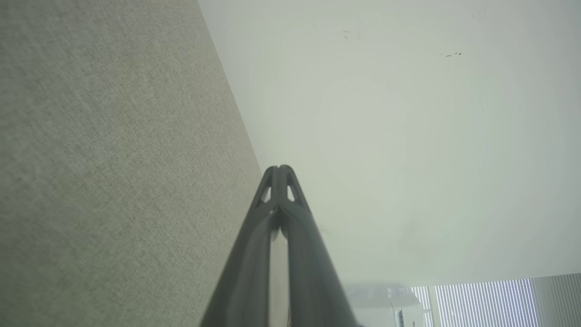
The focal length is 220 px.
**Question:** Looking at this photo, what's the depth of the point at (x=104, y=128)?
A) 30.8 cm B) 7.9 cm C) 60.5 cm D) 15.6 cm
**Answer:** D)

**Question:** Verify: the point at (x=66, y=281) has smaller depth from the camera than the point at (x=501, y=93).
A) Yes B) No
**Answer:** A)

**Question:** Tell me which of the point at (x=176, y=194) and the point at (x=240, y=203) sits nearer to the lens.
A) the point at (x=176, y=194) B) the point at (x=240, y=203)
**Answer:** A)

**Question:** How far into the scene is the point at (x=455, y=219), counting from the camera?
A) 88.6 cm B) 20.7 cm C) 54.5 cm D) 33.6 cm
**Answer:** A)

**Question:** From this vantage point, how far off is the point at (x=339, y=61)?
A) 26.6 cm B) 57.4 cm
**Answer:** B)

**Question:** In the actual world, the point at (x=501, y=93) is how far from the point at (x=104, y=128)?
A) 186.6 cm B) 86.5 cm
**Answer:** B)

